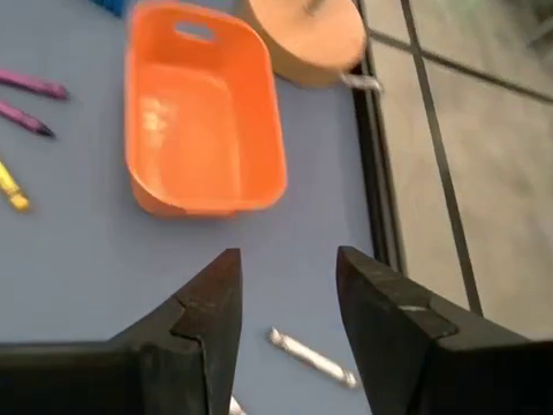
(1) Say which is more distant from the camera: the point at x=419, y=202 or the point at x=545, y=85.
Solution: The point at x=545, y=85.
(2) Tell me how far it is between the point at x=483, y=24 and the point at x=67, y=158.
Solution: About 301.0 centimeters.
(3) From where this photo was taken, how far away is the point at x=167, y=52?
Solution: About 29.9 centimeters.
